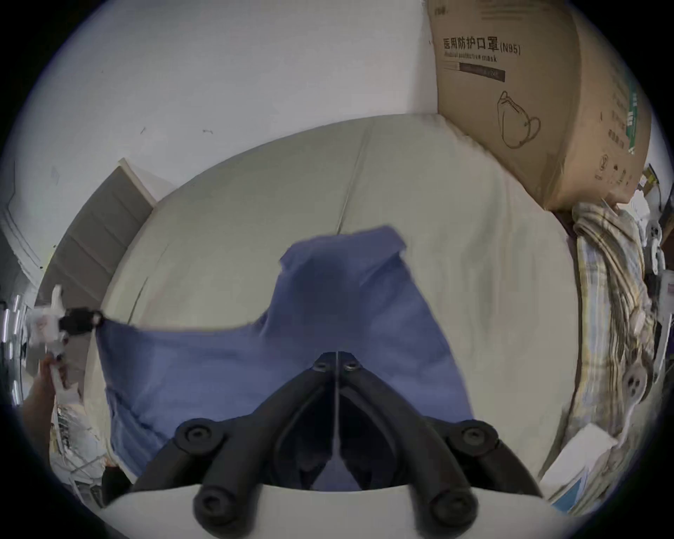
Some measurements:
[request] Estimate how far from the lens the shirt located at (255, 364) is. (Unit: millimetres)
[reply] 197
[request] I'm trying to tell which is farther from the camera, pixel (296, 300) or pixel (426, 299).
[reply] pixel (296, 300)
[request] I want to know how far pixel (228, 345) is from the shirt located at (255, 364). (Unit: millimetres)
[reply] 50
